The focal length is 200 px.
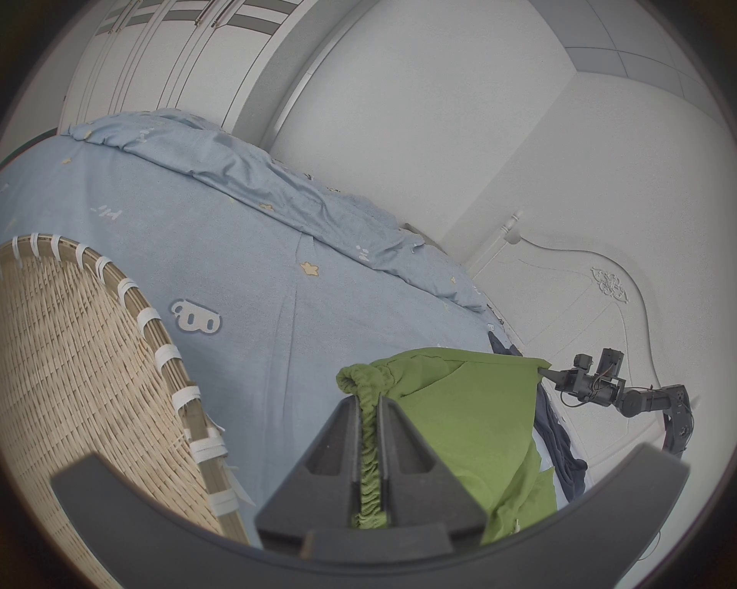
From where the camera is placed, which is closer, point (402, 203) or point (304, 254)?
point (304, 254)

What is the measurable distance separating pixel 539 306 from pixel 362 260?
955mm

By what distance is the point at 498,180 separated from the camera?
4.297ft

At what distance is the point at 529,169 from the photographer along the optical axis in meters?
1.060

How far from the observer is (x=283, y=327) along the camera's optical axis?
0.678ft

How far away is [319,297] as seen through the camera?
10.99 inches

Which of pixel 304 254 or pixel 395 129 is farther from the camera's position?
pixel 395 129

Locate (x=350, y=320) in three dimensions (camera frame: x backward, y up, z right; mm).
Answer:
(-285, -36, -25)

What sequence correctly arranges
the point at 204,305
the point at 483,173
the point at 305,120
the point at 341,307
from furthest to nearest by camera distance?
1. the point at 483,173
2. the point at 305,120
3. the point at 341,307
4. the point at 204,305

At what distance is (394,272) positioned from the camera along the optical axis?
503mm

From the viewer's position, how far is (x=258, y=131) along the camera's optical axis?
2.762 ft

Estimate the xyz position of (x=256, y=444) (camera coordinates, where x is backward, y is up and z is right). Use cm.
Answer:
(-11.3, -11.0, -8.2)

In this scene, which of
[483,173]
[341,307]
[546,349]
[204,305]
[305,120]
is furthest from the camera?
[483,173]

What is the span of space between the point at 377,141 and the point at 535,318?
1.423 meters

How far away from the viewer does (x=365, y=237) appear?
471 millimetres

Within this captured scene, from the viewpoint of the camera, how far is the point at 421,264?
580 millimetres

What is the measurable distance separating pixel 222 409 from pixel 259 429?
0.105ft

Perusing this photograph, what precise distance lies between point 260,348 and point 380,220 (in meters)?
0.566

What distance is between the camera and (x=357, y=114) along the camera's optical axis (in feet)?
3.293

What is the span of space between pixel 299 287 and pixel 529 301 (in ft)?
3.639

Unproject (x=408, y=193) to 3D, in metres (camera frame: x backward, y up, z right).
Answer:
(-1.400, 0.775, 0.307)

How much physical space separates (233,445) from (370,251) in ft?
1.428
